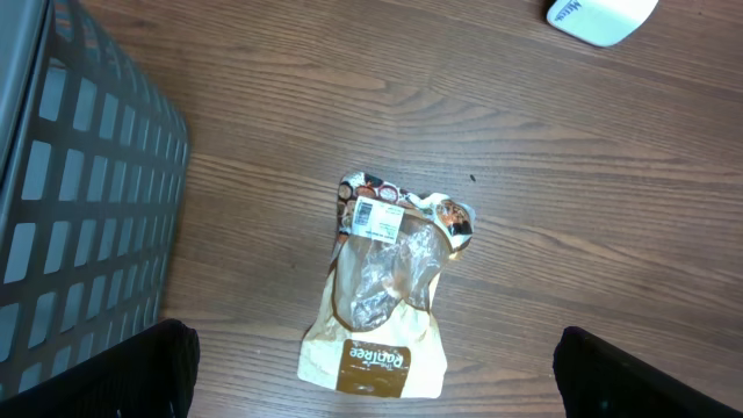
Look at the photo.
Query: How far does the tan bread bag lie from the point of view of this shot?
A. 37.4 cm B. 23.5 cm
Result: A
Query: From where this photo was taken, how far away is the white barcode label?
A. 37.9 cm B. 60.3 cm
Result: A
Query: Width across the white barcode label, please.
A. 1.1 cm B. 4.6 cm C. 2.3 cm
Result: B
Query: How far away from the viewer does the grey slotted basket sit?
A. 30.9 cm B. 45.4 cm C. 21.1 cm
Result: C
